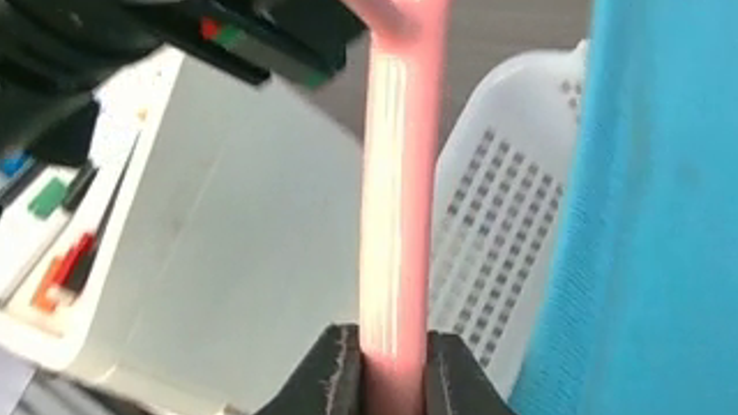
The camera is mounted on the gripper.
Q: Going 20 centimetres along the direction the fingers point: short of the white basket at (506, 162) still?
A: Yes.
Q: Left or right of the claw is the white basket at (506, 162)? Tell me briefly.
A: Right, I think.
